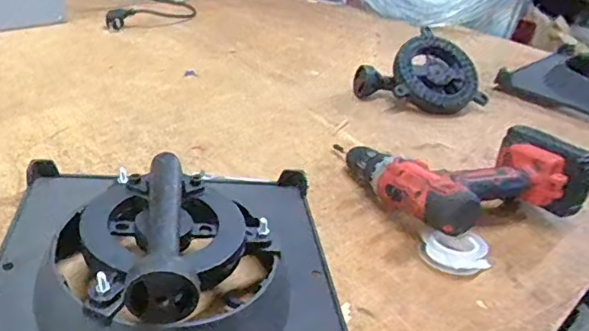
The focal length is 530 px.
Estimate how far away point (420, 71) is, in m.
0.799
